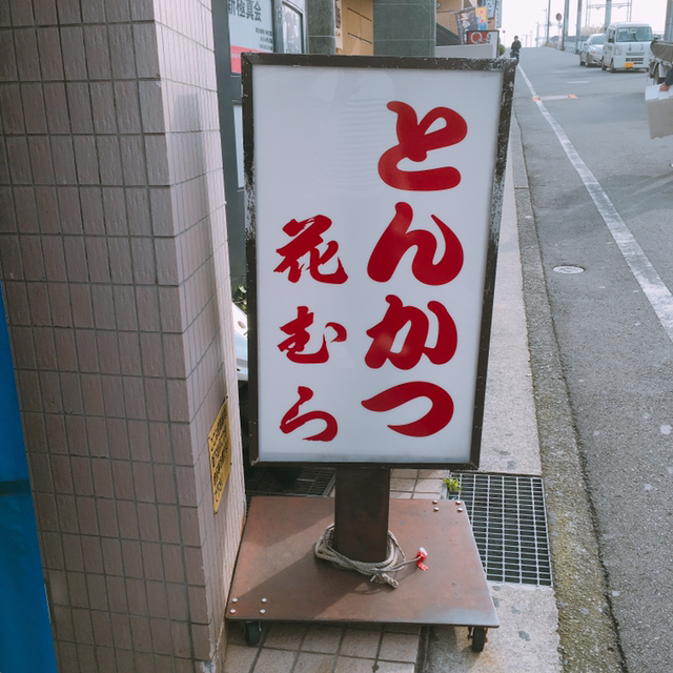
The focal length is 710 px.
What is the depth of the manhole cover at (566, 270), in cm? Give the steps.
Endpoints: (553, 269), (584, 269)
Real size ≈ 36.2 cm
Size in pixels = 584 - 553 = 31 px
Distance from the camera = focal length * real size / size in pixels = 710 * 36.2 / 31 = 829.1 cm
